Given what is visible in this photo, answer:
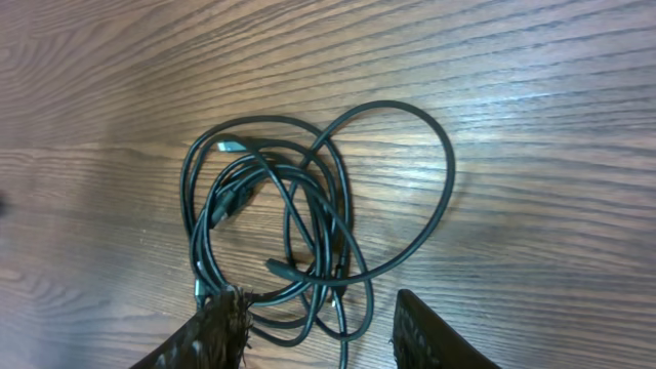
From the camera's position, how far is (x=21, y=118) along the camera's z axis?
1.325ft

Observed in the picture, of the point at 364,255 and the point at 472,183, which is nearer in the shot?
the point at 472,183

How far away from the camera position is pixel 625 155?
0.528ft

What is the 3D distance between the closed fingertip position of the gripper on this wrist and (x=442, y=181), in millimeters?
131

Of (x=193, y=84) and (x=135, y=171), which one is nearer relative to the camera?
(x=193, y=84)

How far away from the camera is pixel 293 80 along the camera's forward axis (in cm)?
23.8

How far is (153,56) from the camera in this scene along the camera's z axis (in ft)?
0.98

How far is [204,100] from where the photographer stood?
27.5cm

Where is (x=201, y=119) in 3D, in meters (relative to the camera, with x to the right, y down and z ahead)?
(-0.103, -0.053, 0.278)

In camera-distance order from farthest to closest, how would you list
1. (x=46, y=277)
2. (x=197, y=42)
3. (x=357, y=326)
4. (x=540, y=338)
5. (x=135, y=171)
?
(x=46, y=277) → (x=135, y=171) → (x=197, y=42) → (x=357, y=326) → (x=540, y=338)

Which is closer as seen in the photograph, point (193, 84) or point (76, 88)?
point (193, 84)

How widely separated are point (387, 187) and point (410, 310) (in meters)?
0.14

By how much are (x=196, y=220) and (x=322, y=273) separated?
0.13 metres

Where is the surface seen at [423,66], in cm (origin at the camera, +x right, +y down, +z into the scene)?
(5.9, -7.0, 19.9)

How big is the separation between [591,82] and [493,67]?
0.152 feet

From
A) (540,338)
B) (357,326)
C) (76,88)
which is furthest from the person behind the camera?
(76,88)

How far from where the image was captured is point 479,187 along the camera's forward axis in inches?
7.48

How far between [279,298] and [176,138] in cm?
16.4

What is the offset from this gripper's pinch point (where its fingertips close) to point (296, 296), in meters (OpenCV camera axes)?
(-0.020, 0.049, 0.150)

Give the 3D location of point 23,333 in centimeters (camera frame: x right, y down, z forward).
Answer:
(-39.8, 19.9, 43.5)

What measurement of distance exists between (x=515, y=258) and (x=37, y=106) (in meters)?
0.51

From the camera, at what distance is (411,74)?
0.663 ft

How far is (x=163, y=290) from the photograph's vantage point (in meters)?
0.31

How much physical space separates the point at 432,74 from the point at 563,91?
68 millimetres

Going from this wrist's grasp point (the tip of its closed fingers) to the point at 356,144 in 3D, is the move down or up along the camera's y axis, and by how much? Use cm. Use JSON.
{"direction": "up", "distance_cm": 6.1}

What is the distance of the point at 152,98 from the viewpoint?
0.990ft

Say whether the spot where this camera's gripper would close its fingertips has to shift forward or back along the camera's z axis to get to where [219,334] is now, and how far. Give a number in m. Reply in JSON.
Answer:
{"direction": "back", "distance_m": 0.026}
